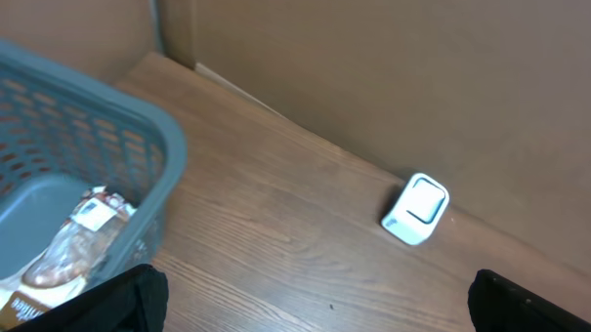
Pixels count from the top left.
What is the projected distance from the fingertips to the basket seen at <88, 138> along the approach direction? -> 11.9 inches.
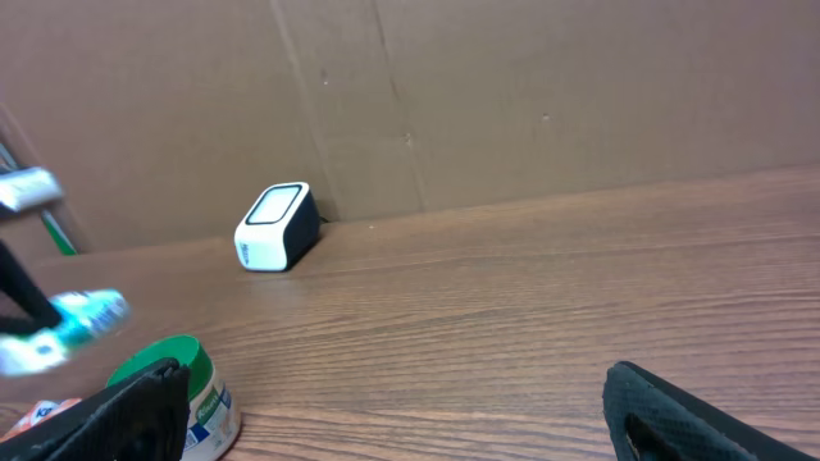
What is the projected distance from the fingertips to the green lid along the approach direction? -> 7.0 inches.
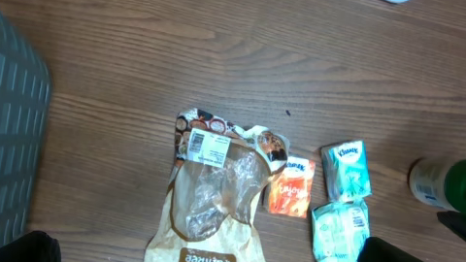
What is the projected distance from the fingertips to the tan bag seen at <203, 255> along the approach direction? -> 8.1 inches.
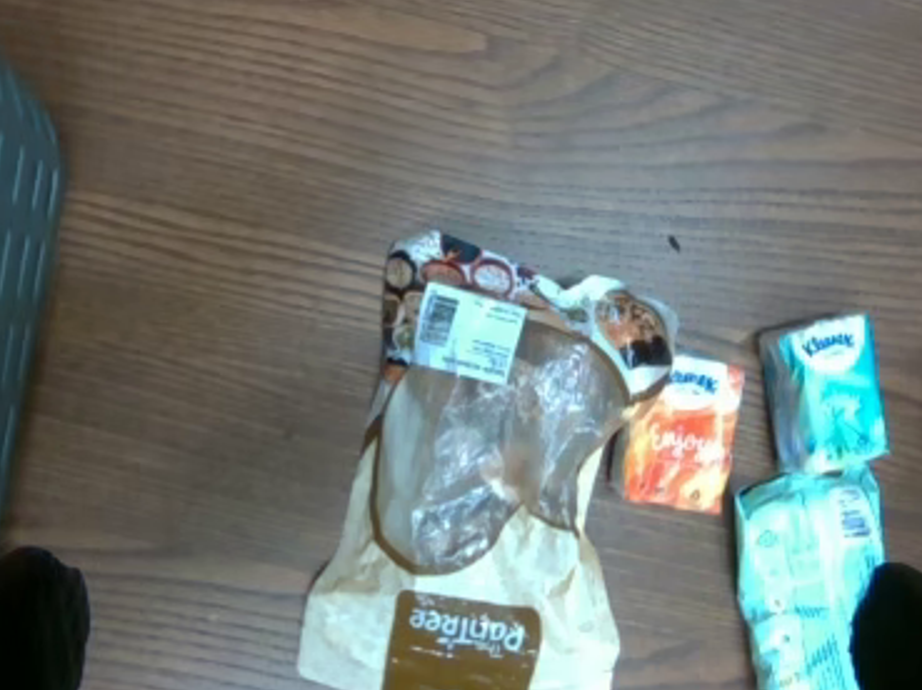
What is the projected distance from the fingertips to the white printed label seen at <468, 333> along the approach direction? -> 10.4 inches.
